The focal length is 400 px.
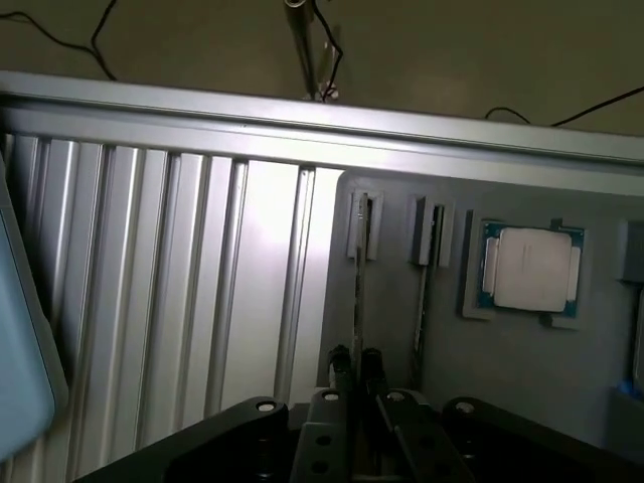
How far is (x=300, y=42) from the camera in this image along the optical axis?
0.485 meters

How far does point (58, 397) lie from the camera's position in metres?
0.204

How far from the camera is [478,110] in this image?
106.5 centimetres

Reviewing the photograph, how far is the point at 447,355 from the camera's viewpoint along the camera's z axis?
0.215m

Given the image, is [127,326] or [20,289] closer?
[20,289]

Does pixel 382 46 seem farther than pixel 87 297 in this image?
Yes

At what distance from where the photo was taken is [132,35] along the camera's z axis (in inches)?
43.07

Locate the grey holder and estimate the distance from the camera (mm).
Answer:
[503,373], 214 mm

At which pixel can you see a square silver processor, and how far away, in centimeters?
(530, 266), 20.1 centimeters

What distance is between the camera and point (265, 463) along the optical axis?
0.098 metres

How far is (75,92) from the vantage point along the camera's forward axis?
0.230m

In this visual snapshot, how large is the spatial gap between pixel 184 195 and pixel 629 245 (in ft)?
0.811

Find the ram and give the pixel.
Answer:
(359, 292)

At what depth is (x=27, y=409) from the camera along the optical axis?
0.194 m

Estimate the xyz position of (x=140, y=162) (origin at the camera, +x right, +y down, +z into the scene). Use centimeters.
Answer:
(-10.6, -4.9, 23.2)

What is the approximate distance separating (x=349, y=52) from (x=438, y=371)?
103.7 cm

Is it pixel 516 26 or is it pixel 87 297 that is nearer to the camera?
pixel 87 297

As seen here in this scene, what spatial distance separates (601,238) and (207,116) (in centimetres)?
23.1

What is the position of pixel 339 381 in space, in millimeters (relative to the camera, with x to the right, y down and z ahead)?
(6, 43, 124)

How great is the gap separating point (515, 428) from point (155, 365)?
0.665ft
